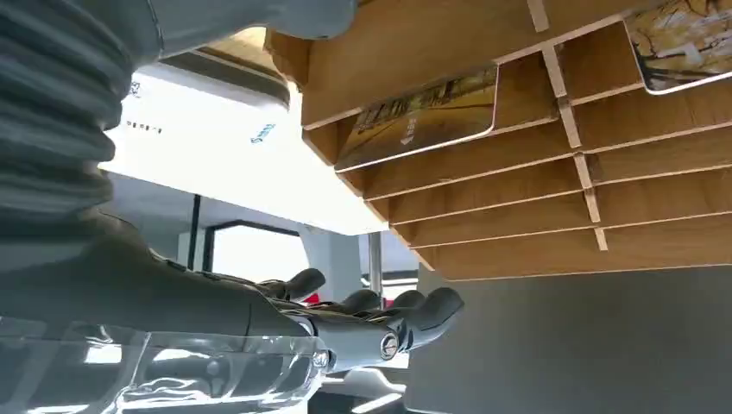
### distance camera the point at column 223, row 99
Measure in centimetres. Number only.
23.5

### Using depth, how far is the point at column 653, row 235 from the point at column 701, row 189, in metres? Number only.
0.034

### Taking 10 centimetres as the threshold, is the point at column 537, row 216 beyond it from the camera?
yes

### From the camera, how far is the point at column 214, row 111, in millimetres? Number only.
250

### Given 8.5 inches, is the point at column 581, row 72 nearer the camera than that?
yes

